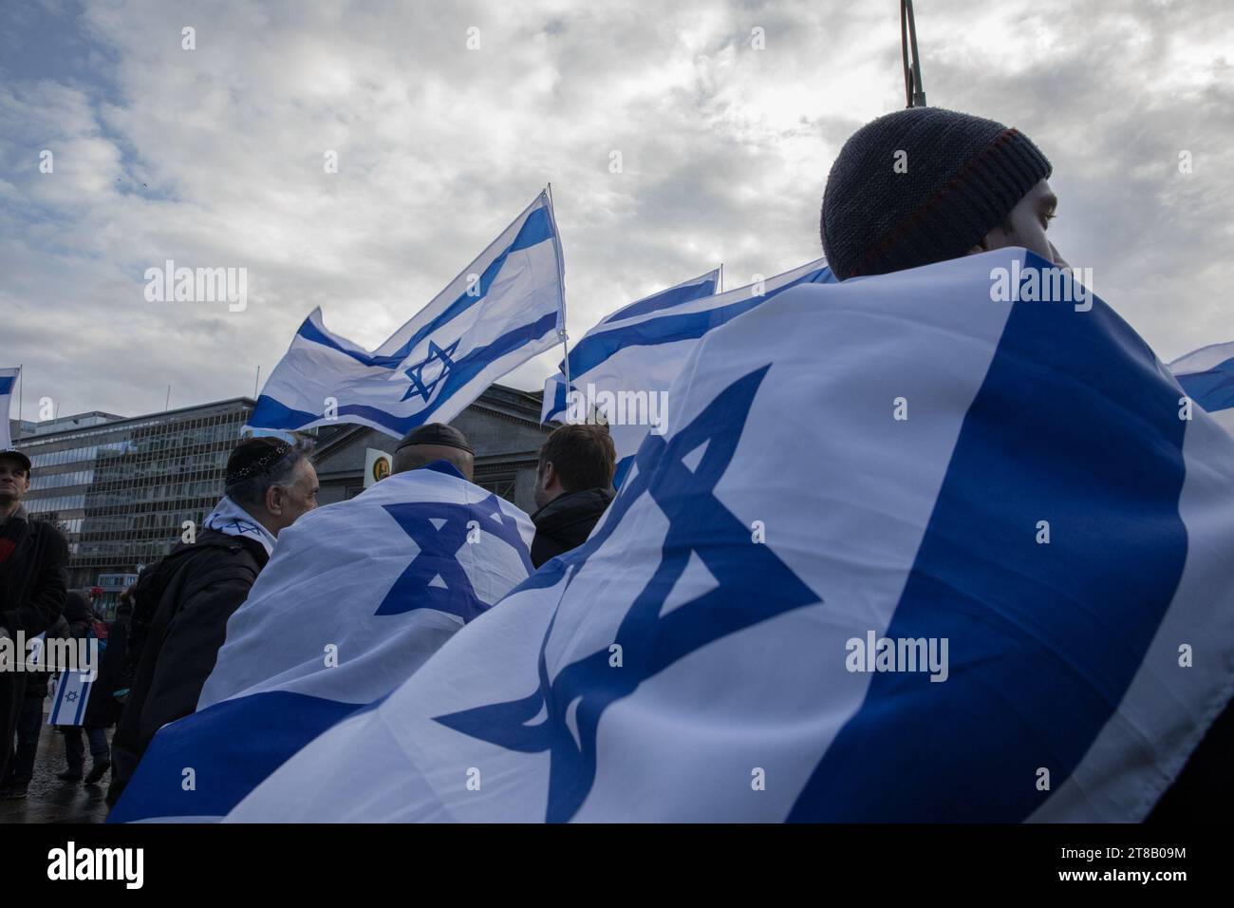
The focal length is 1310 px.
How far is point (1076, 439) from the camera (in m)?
1.330
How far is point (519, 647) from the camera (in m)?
1.563
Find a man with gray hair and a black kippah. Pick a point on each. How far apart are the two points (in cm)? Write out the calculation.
Man with gray hair: at (206, 591), depth ≈ 282.9 cm
Black kippah: at (436, 438), depth ≈ 300.4 cm
Gap across the image ≈ 57.7 cm
Depth gap = 300.4 − 282.9 = 17.5 cm
Total distance = √(gap across the image² + depth gap²) = √(57.7² + 17.5²) = 60.3 cm
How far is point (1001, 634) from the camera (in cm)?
124.3
